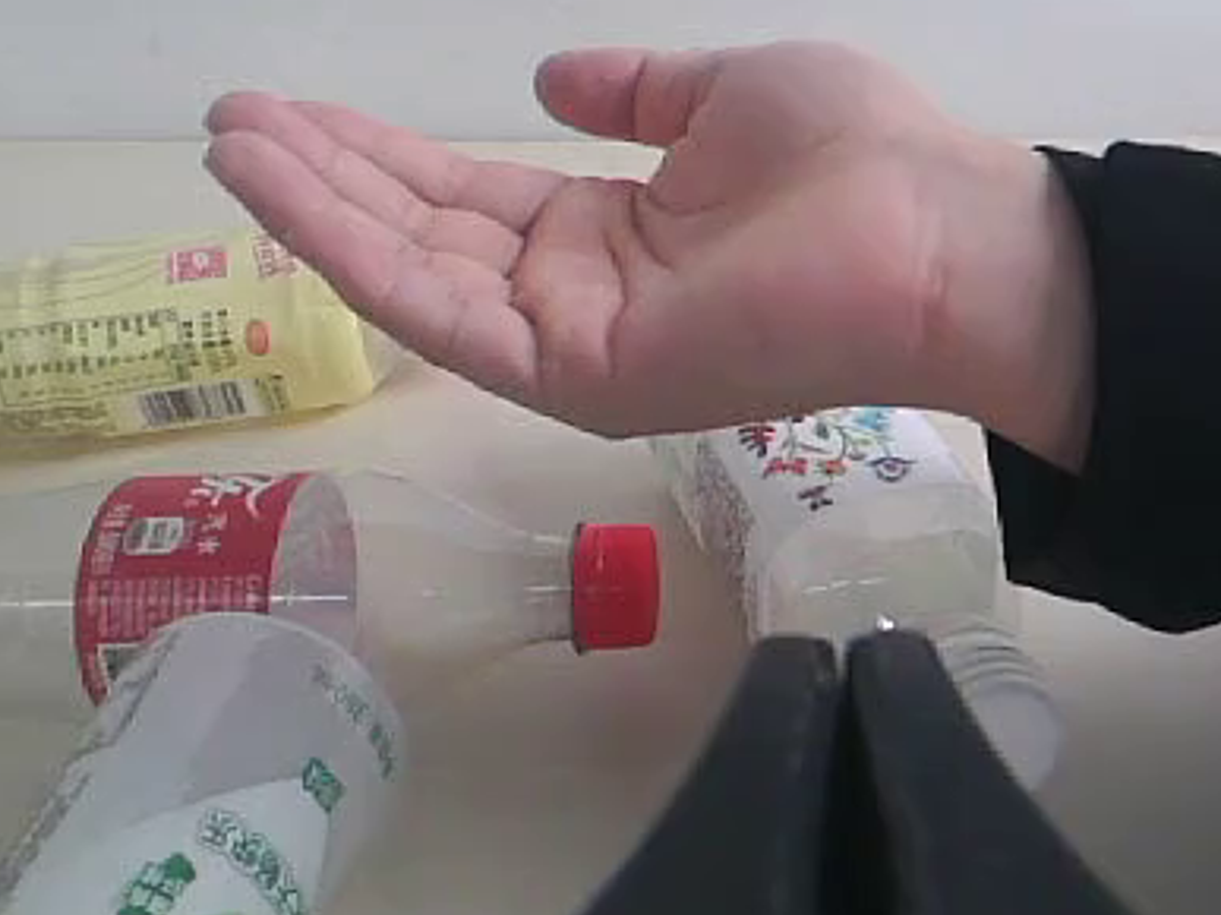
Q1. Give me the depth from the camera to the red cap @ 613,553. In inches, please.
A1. ~14.2 inches

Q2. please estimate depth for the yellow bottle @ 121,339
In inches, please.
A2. ~18.6 inches

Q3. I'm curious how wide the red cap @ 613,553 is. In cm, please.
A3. ~1.9 centimetres

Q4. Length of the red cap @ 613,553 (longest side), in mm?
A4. ~28 millimetres

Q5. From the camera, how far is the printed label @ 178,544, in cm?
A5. ~35.0 centimetres

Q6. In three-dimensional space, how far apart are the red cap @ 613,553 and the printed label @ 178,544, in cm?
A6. ~9.6 centimetres

